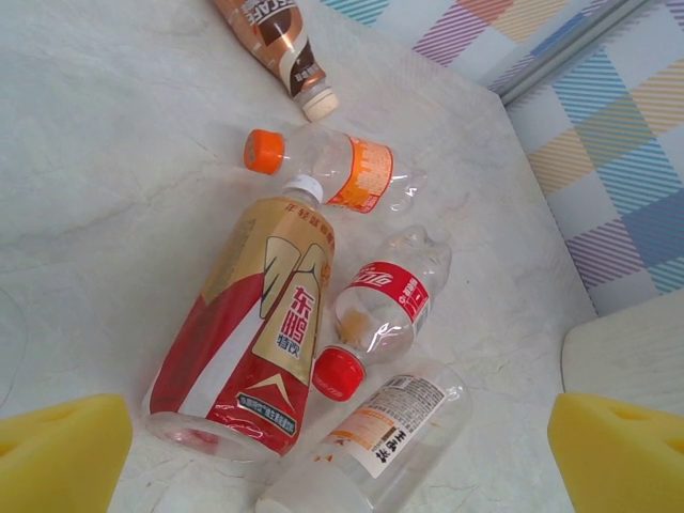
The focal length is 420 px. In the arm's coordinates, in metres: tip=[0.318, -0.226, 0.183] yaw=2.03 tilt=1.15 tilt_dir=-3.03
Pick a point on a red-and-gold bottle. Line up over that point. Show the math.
Red-and-gold bottle: at (251, 331)
Going straight down, the gripper lands at: (133, 477)
Error right in the picture: about 0.021 m
Error up in the picture: about 0.058 m
Picture right, in the arm's axes = (cos(yaw), sin(yaw)) = (cos(2.03), sin(2.03)) = (-0.443, 0.896)
Picture up, in the arm's axes = (-sin(yaw), cos(yaw)) = (-0.896, -0.443)
Move = error right * picture right + error up * picture up = 0.021 * (-0.443, 0.896) + 0.058 * (-0.896, -0.443) = (-0.061, -0.007) m
Target = tip + move = (0.318, -0.226) + (-0.061, -0.007) = (0.257, -0.233) m
Length of the move = sqrt((-0.061)^2 + (-0.007)^2) = 0.061 m
Lined up to begin with (within 0.02 m)? 0.061 >= 0.02, so no
